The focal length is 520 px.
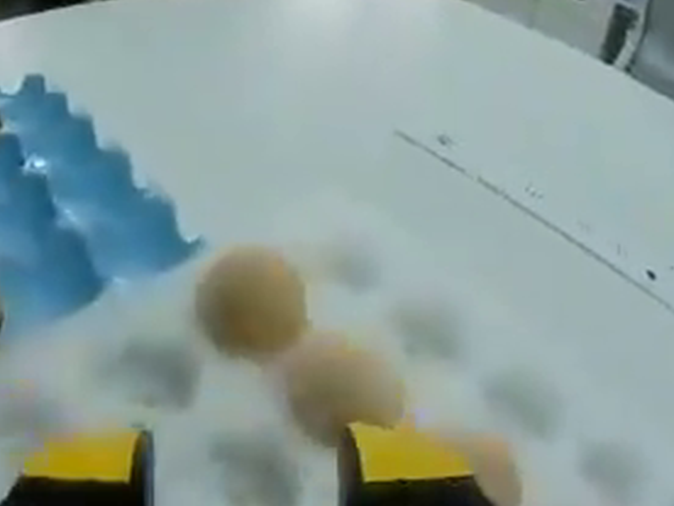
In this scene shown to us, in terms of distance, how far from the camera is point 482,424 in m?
0.184

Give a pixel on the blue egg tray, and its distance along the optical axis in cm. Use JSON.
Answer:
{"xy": [57, 228], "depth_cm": 20.8}

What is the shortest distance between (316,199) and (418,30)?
45.7cm

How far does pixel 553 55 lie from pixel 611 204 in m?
0.445

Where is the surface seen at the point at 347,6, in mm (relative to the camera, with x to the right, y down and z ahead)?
(26, -364, 705)

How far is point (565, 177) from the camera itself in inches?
16.30

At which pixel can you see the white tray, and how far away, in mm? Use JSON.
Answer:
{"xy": [191, 382], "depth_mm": 173}

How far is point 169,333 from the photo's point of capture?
0.185 meters

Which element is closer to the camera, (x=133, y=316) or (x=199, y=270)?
(x=133, y=316)

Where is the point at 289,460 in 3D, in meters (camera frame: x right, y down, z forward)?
(-0.013, 0.069, 0.160)

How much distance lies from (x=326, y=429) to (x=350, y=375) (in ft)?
0.066

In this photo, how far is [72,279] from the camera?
7.78 inches

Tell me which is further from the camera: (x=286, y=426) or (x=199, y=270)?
(x=199, y=270)

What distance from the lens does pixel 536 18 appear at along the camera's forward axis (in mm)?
2240

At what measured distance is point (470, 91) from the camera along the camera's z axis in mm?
519

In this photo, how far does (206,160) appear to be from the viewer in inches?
12.98

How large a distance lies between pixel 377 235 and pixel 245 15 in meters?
0.461

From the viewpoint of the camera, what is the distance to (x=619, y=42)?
7.010 feet
